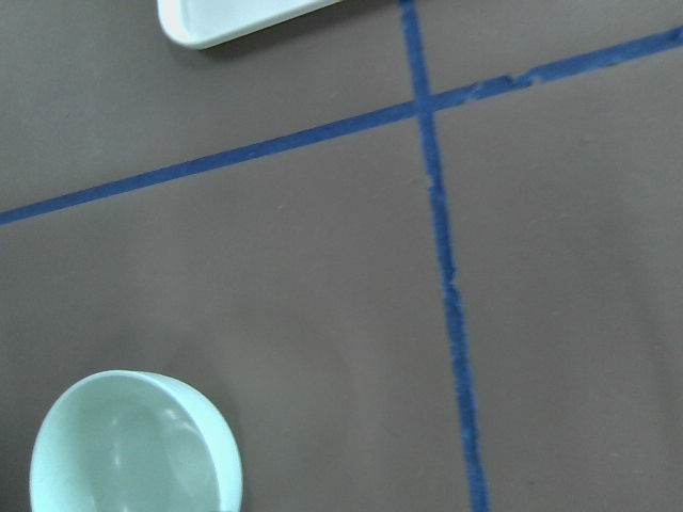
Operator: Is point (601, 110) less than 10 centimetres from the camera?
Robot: no
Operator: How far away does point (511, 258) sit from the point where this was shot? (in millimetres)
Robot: 269 millimetres
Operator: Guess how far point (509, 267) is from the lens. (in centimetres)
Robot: 26.9 centimetres
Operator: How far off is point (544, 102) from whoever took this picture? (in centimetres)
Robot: 26.8 centimetres
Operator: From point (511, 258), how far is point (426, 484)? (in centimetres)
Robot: 13.5 centimetres
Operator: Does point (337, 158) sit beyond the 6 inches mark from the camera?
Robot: yes
